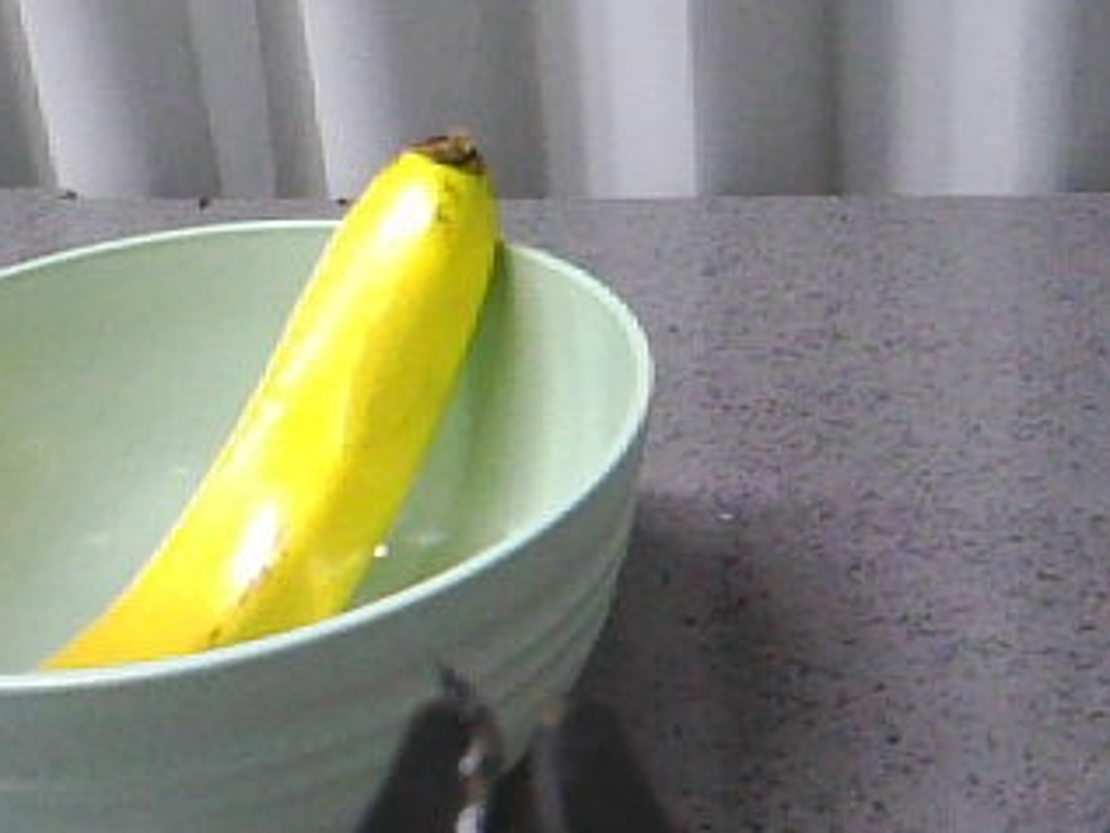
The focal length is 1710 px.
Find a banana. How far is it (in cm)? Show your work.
Position in the image: (271, 544)
Edges: (250, 396), (404, 499)
Span in pixels = sqrt((404 - 250)^2 + (499 - 396)^2) = 185 px
True span: about 4.3 cm
Depth = focal length * true span / span in pixels = 1710 * 4.3 / 185 = 39.7 cm
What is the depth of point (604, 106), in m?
0.720
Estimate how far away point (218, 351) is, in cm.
44.3
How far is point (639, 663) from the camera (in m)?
0.417
